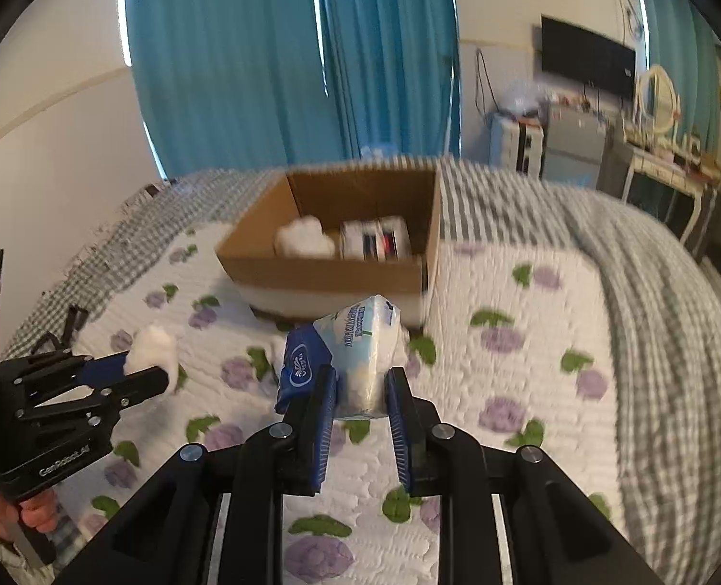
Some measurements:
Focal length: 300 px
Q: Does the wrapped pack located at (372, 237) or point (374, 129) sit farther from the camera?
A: point (374, 129)
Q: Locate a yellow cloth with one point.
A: No yellow cloth in this image.
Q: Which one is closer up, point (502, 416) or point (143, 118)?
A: point (502, 416)
